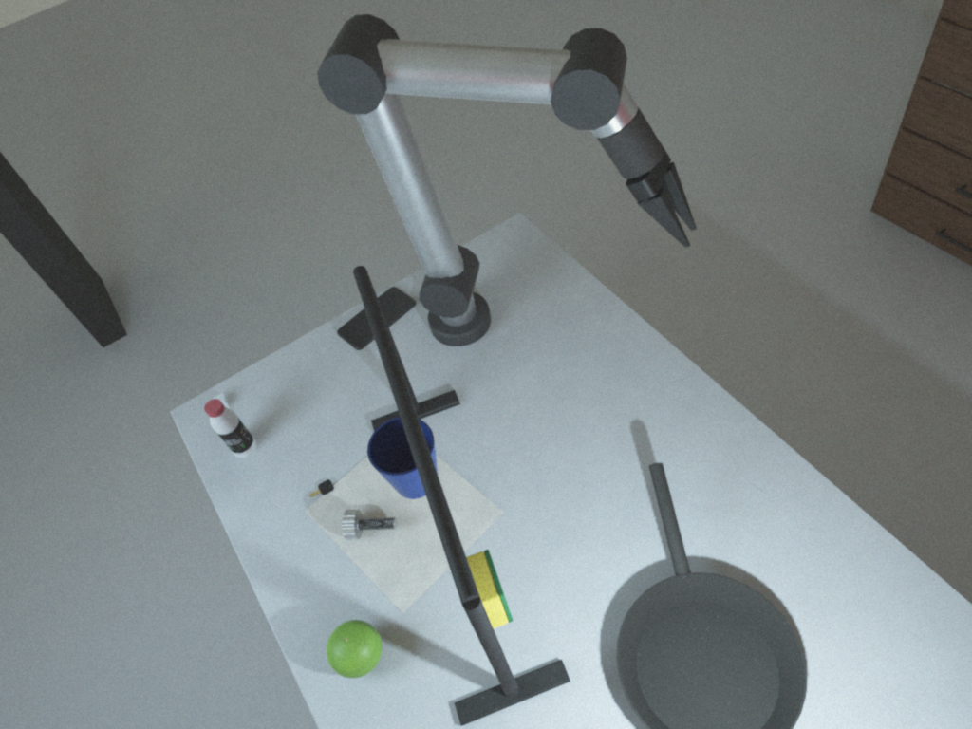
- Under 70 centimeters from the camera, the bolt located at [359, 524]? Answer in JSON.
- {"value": false}
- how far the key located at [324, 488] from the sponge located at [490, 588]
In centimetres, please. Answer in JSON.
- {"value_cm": 54}
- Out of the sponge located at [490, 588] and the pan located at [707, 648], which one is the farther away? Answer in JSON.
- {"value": "pan"}
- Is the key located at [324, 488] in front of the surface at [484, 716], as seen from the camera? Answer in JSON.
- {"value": false}
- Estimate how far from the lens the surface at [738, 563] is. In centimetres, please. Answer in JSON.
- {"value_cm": 109}
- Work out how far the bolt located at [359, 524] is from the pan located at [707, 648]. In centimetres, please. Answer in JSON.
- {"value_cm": 55}
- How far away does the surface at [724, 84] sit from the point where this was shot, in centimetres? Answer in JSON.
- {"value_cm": 295}
